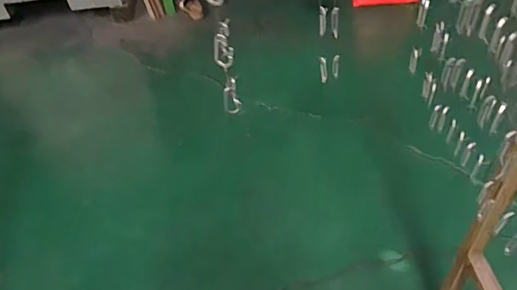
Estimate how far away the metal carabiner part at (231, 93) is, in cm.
47.7
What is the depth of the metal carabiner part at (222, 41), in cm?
42.8
